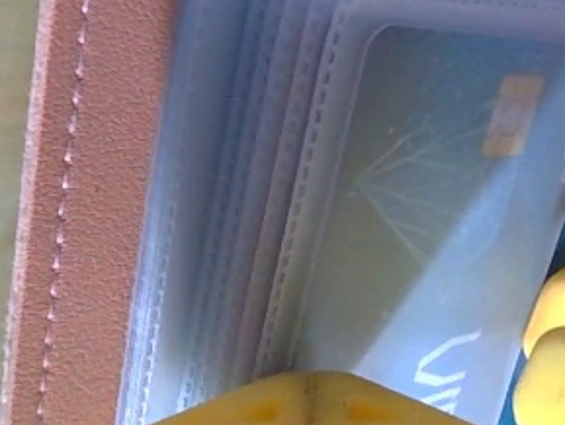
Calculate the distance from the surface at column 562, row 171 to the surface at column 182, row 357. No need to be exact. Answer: 2 inches.
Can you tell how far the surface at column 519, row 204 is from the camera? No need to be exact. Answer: 4 inches.
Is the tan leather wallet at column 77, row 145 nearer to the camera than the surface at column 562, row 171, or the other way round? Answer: The tan leather wallet at column 77, row 145.
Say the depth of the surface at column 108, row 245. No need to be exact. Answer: 3 inches.
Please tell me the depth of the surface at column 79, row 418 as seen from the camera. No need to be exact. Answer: 4 inches.
